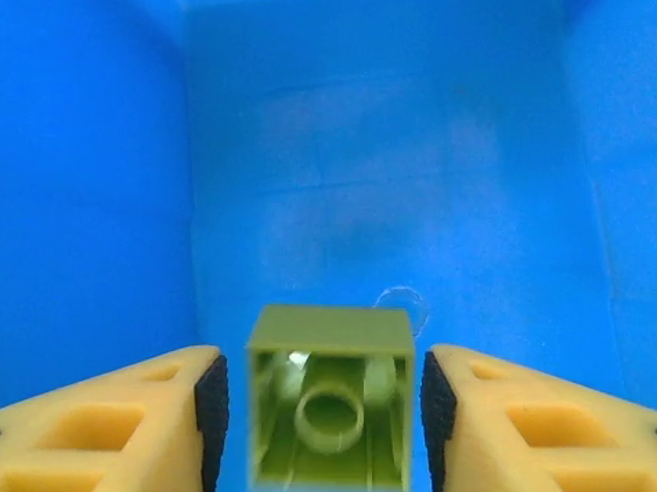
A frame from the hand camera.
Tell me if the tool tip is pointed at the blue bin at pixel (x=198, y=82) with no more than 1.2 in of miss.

No.

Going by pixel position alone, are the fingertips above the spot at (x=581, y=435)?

Yes.

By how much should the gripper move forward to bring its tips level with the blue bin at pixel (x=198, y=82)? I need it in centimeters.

Approximately 10.8 cm.

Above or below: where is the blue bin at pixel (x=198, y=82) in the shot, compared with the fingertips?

The blue bin at pixel (x=198, y=82) appears above the fingertips in the shot.

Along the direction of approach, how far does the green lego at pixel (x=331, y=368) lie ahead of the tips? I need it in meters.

0.005 m more.

